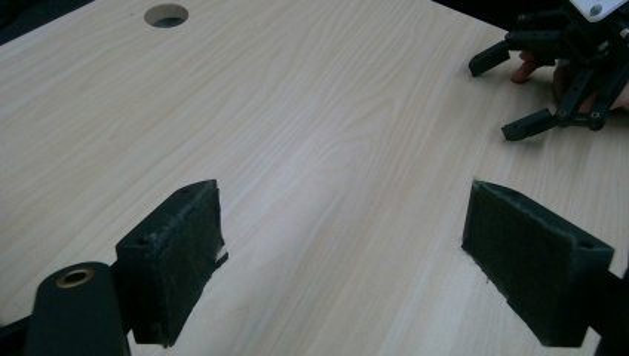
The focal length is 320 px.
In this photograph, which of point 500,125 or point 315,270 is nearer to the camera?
point 315,270

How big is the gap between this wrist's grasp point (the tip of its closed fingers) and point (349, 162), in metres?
0.18

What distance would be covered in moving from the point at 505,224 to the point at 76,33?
0.44m

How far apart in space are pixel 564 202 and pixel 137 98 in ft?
1.33

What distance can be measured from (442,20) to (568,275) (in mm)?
444

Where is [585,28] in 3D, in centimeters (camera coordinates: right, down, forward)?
(21.6, -11.9, 25.6)

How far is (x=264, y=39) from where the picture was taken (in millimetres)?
370

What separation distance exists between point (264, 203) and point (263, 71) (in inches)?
6.20

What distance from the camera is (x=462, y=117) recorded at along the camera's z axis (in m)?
0.33

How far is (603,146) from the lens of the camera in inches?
12.92

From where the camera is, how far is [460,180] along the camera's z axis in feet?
0.95

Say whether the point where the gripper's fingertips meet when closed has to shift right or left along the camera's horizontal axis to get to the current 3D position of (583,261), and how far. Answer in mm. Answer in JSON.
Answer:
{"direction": "right", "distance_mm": 43}

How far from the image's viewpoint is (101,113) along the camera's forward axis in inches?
11.53

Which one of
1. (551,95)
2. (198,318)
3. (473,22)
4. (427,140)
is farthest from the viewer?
(473,22)

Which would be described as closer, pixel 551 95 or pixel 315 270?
pixel 315 270

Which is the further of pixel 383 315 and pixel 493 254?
pixel 383 315

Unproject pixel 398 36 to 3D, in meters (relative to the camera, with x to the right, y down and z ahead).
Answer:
(0.103, -0.175, 0.396)

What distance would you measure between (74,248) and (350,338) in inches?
8.01

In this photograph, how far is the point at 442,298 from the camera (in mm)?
232

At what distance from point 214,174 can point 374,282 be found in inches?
6.07

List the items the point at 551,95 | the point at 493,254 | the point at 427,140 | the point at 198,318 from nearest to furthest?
the point at 493,254 → the point at 198,318 → the point at 427,140 → the point at 551,95

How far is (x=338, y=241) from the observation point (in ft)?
0.81

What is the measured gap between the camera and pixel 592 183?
302 millimetres

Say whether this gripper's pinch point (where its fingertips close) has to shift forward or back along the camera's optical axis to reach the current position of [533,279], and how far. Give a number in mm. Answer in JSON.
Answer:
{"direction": "back", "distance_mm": 41}

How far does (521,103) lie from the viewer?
1.156 ft

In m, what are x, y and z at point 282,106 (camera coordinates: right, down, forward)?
(-0.032, -0.071, 0.317)

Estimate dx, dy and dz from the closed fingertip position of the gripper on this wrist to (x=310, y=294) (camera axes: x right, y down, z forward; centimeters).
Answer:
(-1.2, 7.4, 11.2)
